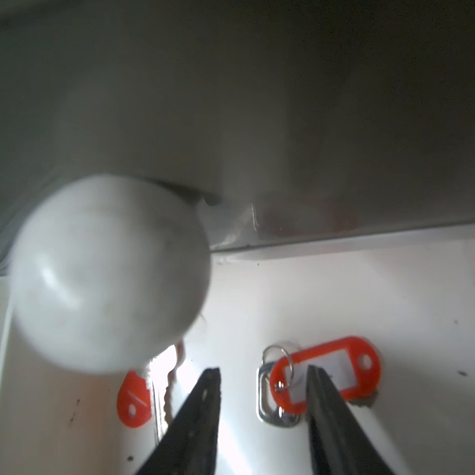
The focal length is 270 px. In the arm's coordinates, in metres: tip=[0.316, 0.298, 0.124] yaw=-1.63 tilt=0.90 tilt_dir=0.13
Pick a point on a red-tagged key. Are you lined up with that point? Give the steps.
Red-tagged key: pixel (347, 358)
Going straight down, the gripper lands at: (273, 377)
Error right in the picture ~ 0.035 m
Error up in the picture ~ 0.007 m
Picture right, in the arm's axes = (cos(yaw), sin(yaw)) = (cos(-1.63), sin(-1.63)) = (-0.059, -0.998)
Picture up, in the arm's axes = (-sin(yaw), cos(yaw)) = (0.998, -0.059)
Move = error right * picture right + error up * picture up = 0.035 * (-0.059, -0.998) + 0.007 * (0.998, -0.059) = (0.005, -0.035) m
Goal = tip + move = (0.316, 0.298) + (0.005, -0.035) = (0.321, 0.263) m
Length of the move = sqrt(0.005**2 + (-0.035)**2) = 0.035 m
Lined up (within 0.02 m)? 0.035 >= 0.02, so no
